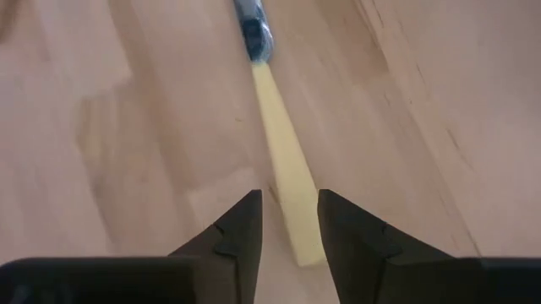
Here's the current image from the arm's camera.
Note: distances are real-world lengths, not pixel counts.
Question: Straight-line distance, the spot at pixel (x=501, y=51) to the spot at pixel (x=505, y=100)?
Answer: Around 2.8 cm.

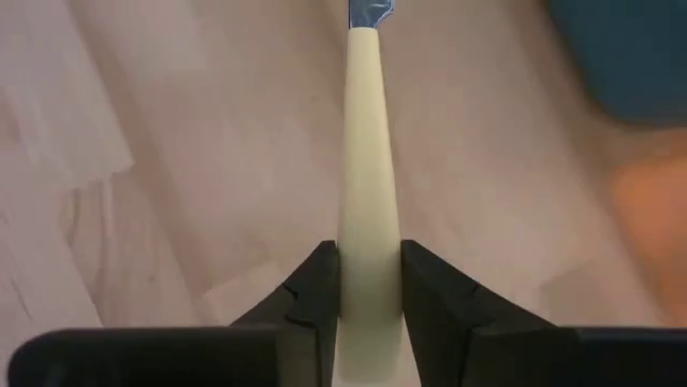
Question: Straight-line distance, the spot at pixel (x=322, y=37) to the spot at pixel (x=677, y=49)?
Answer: Around 17.8 cm.

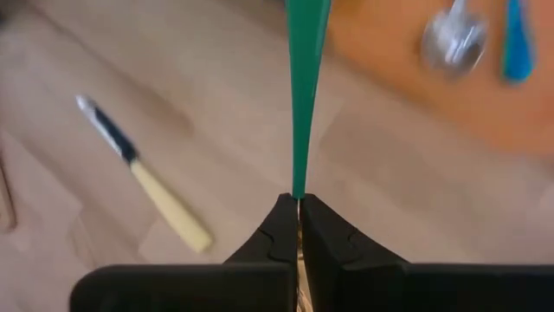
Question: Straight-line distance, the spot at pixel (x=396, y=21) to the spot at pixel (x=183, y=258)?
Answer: Around 27.9 cm.

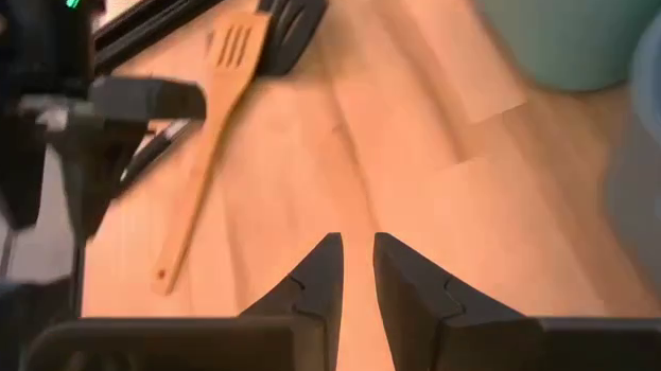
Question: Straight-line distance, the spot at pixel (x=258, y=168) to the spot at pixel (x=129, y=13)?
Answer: Around 34.9 cm.

